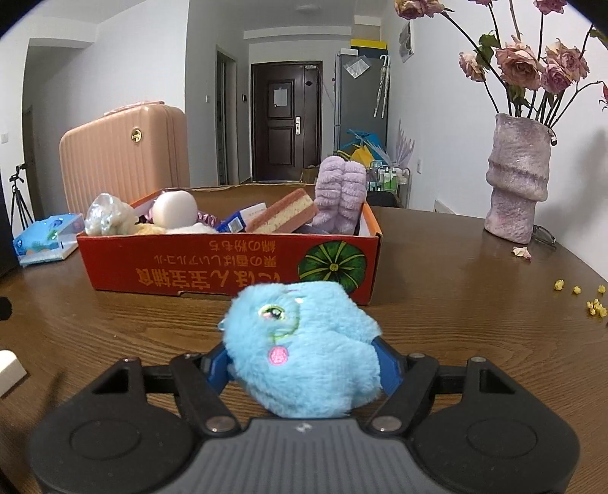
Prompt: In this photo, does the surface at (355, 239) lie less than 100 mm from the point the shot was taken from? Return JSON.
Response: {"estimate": false}

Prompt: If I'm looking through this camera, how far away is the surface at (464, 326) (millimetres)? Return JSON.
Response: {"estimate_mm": 230}

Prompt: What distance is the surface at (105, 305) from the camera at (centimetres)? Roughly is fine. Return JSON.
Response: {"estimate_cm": 25}

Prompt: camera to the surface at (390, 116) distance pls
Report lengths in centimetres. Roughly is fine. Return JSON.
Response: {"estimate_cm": 239}

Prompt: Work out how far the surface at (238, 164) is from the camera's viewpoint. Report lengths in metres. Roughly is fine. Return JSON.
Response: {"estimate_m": 3.71}

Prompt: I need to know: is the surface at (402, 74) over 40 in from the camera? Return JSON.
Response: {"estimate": true}

